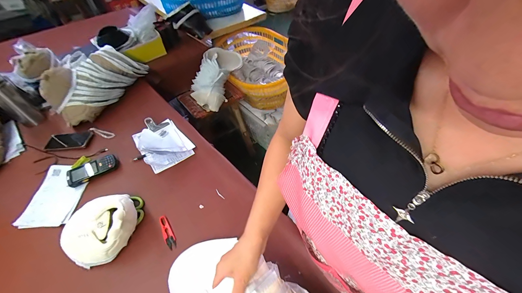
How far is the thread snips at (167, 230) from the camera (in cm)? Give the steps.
Endpoints: (161, 216), (173, 247)
Actual size ≈ 9.7 cm
Size in the image = √((173 − 161)² + (247 − 216)²) = 33 px
Focal length ≈ 220 px
Depth = focal length × actual size / size in the image = 220 × 9.7 / 33 = 64.7 cm
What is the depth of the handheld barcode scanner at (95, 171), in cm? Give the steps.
Endpoints: (66, 181), (117, 158)
Actual size ≈ 19.2 cm
Size in the image = √((117 − 66)² + (181 − 158)²) = 56 px
Depth = focal length × actual size / size in the image = 220 × 19.2 / 56 = 75.4 cm
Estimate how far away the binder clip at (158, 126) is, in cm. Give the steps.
Endpoints: (144, 118), (168, 125)
Actual size ≈ 9.7 cm
Size in the image = √((168 − 144)² + (125 − 118)²) = 25 px
Depth = focal length × actual size / size in the image = 220 × 9.7 / 25 = 85.4 cm
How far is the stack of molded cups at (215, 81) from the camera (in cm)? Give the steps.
Endpoints: (231, 50), (205, 110)
Actual size ≈ 37.1 cm
Size in the image = √((231 − 205)² + (110 − 50)²) = 65 px
Depth = focal length × actual size / size in the image = 220 × 37.1 / 65 = 125.6 cm
